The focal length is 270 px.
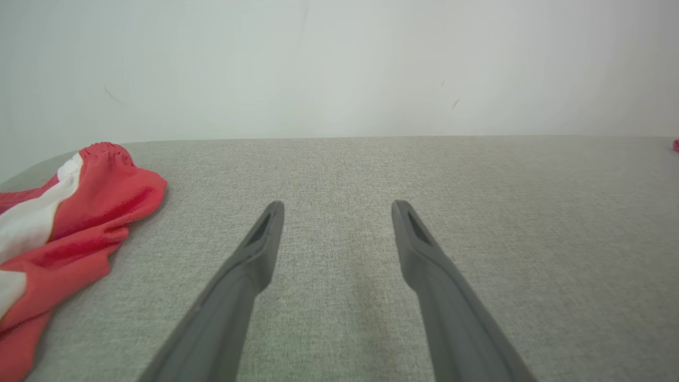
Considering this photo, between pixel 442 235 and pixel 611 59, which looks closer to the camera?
pixel 442 235

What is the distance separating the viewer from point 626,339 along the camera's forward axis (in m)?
0.12

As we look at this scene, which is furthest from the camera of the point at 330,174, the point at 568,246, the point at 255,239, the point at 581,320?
the point at 330,174

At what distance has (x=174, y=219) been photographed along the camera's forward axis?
0.612 feet

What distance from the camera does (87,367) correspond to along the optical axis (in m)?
0.11

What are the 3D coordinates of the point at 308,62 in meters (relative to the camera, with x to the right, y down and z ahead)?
(-0.050, -0.206, 0.434)

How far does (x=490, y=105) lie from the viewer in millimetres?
503

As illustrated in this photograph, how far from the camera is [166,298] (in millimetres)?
134

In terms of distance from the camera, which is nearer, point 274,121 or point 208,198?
point 208,198

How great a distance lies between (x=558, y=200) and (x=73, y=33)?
0.64 m

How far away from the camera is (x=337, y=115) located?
0.48m

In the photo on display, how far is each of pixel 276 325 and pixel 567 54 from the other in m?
0.63

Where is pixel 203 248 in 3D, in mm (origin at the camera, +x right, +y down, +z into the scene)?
(-85, 36, 163)

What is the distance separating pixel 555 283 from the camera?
14.6 centimetres

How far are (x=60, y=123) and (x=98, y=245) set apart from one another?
469 mm

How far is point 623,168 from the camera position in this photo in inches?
10.59

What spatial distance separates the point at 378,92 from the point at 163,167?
0.35 m

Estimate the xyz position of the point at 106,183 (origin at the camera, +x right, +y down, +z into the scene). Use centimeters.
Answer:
(-16.4, -0.6, 18.0)

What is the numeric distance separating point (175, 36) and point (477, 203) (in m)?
0.47

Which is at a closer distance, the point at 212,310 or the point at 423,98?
the point at 212,310

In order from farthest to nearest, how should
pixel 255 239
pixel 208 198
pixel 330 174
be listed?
pixel 330 174
pixel 208 198
pixel 255 239

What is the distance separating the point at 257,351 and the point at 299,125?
41.7 centimetres

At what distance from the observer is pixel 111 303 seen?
131 mm
